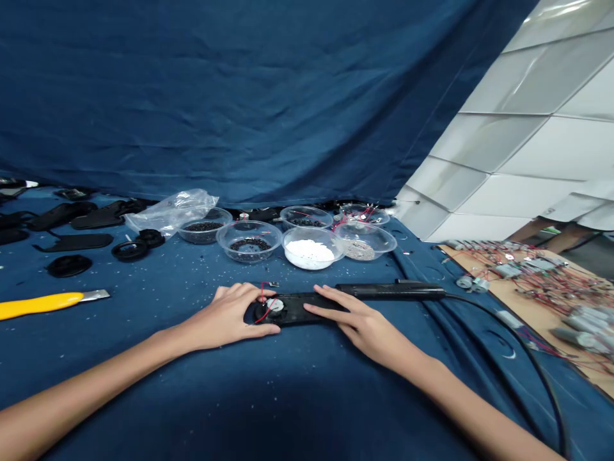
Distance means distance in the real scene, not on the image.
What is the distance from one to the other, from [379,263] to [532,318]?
28.3 centimetres

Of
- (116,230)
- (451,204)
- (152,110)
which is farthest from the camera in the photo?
(451,204)

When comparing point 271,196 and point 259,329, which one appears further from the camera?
point 271,196

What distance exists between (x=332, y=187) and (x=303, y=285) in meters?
0.38

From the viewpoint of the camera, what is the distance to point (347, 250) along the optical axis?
0.51 m

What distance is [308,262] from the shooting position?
433 mm

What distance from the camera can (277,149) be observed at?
474mm

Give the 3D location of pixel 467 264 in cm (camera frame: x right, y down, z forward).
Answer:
(39.1, 11.2, 56.7)

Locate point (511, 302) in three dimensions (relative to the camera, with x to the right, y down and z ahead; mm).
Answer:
(406, 193, 477)

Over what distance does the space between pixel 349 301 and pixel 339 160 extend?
1.430ft

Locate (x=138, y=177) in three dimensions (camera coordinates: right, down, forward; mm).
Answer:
(-455, -192, 479)

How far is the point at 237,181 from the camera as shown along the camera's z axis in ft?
1.68

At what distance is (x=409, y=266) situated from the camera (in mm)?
514

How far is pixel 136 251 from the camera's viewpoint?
368mm

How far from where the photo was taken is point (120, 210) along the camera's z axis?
1.482 feet

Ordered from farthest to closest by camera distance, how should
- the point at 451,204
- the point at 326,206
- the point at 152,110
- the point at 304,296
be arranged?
the point at 326,206 → the point at 451,204 → the point at 152,110 → the point at 304,296

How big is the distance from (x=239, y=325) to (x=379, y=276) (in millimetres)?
320

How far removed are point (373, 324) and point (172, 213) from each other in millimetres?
508

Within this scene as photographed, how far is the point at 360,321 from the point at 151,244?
0.45 m

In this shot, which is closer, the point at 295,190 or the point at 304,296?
the point at 304,296

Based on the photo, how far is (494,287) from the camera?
1.679 ft

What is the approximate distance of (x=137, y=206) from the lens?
480 millimetres

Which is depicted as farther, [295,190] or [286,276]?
[295,190]
